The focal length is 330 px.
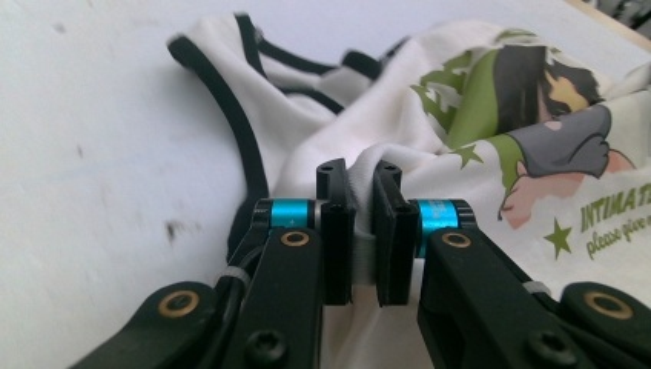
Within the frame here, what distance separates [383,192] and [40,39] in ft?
0.710

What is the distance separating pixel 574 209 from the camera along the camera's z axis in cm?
16.2

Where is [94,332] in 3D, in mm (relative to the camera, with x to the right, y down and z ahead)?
(-74, 48, 106)

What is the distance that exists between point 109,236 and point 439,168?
0.424 ft

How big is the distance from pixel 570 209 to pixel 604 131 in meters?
0.045

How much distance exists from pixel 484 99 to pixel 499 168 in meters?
0.053

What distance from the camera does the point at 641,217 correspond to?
17.4 centimetres

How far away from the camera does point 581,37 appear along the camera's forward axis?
0.347 meters

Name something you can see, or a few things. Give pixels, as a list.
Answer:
- shirt (493, 129)

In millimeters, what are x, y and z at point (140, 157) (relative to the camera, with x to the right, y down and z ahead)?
(-84, -12, 150)

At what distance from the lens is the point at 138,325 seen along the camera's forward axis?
0.053 m

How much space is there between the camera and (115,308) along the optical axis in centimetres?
11.1

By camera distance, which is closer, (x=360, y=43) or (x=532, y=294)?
(x=532, y=294)

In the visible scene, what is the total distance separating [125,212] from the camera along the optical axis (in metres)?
0.133

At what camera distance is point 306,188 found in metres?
0.139

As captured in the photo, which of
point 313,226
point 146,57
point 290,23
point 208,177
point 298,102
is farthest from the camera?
point 290,23

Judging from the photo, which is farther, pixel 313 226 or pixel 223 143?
pixel 223 143

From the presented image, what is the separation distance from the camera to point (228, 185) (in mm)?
150
